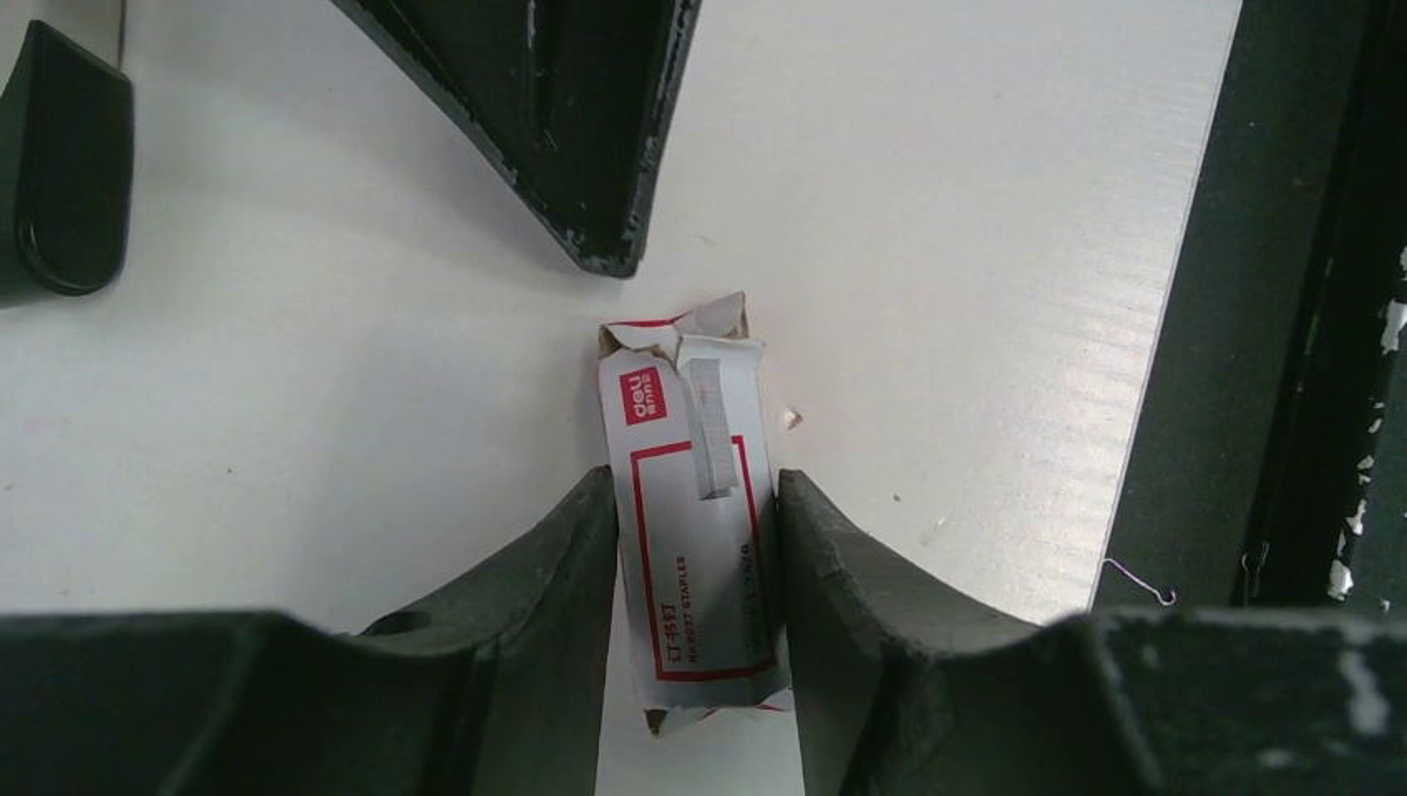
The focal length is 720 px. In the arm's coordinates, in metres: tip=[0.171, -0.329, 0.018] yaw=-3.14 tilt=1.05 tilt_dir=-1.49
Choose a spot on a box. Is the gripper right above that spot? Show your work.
Box: pixel (681, 407)
Spot straight below the gripper: (699, 487)
Offset right in the image ≈ -0.001 m
Offset up in the image ≈ 0.014 m
Image right, in the arm's axes = (cos(yaw), sin(yaw)) = (cos(-3.14), sin(-3.14)) = (-1.000, -0.002)
Image up, in the arm's axes = (-sin(yaw), cos(yaw)) = (0.002, -1.000)
Move = offset right × image right + offset up × image up = -0.001 × (-1.000, -0.002) + 0.014 × (0.002, -1.000) = (0.001, -0.014) m
Goal = tip + move = (0.171, -0.329) + (0.001, -0.014) = (0.172, -0.343) m
Length of the move = √(0.001² + (-0.014)²) = 0.014 m
Lined up (within 0.02 m)? 0.014 < 0.02, so yes
